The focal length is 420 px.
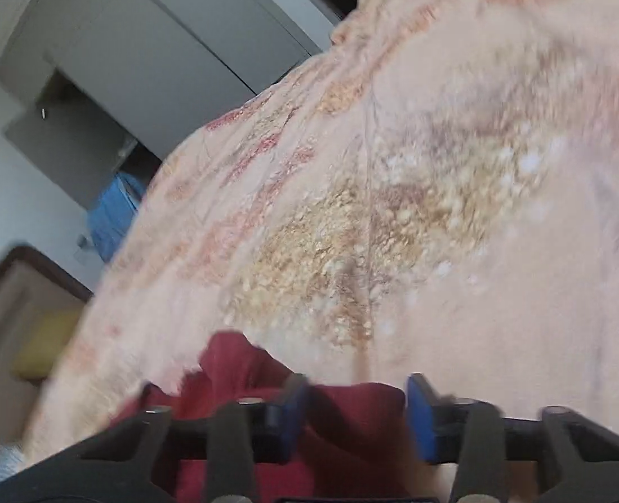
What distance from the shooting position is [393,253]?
237mm

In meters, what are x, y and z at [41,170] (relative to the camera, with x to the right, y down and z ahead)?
(-1.867, -0.589, 2.461)

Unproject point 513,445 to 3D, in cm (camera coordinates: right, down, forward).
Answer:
(4.5, 4.3, 7.8)

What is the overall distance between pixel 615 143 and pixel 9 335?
214.1 cm

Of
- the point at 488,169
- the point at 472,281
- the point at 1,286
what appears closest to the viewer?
the point at 472,281

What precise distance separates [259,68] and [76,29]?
1344 mm

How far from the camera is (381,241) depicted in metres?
0.251

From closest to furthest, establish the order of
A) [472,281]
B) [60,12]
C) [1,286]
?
[472,281] < [1,286] < [60,12]

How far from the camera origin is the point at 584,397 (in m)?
0.106

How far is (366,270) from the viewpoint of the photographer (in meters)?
0.244

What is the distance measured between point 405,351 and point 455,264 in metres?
0.049

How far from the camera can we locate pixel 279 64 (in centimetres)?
240.8

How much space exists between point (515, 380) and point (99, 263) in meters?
2.792

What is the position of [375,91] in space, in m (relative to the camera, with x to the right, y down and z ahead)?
(0.067, -0.172, 0.425)

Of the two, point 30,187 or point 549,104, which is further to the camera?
point 30,187

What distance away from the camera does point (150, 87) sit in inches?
97.97

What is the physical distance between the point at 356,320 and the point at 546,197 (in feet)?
0.384

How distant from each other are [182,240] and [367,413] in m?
0.710

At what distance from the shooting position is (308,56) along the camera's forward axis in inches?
93.72

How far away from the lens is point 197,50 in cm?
235.9

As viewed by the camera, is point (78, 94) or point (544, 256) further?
point (78, 94)

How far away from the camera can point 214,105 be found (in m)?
2.563
